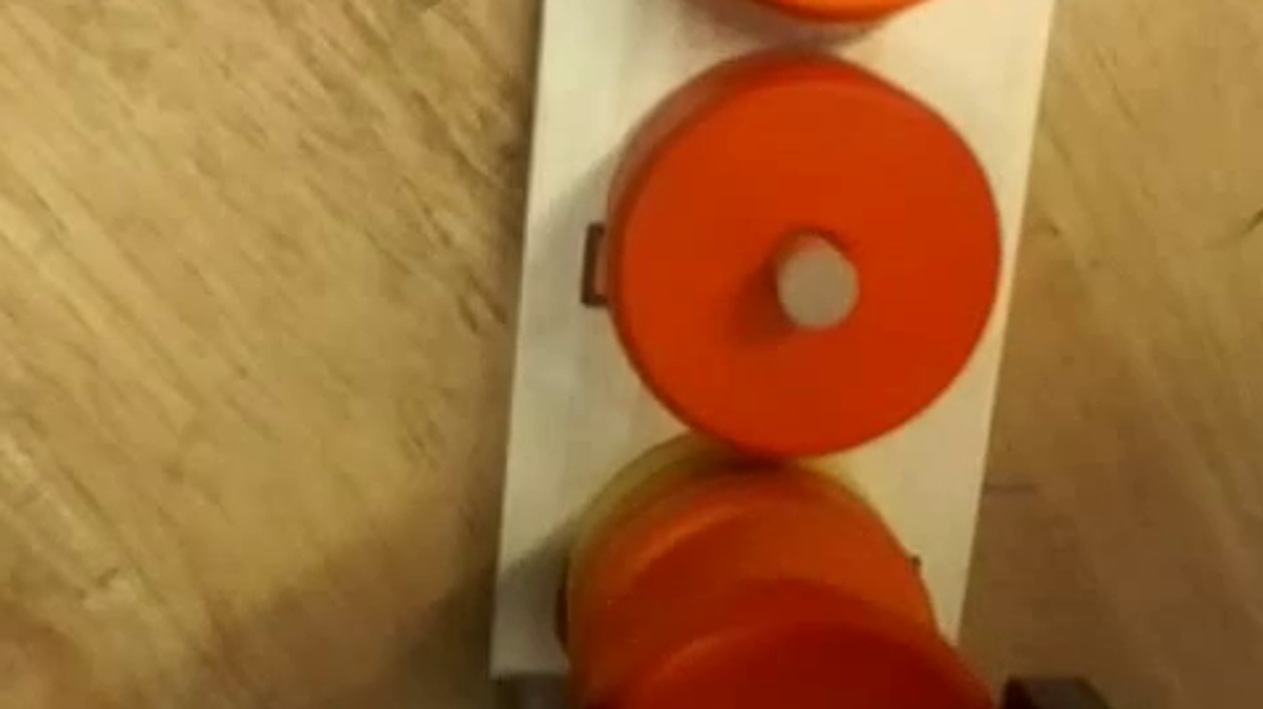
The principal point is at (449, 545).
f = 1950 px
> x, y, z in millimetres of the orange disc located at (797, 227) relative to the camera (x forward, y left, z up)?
(185, -34, 30)
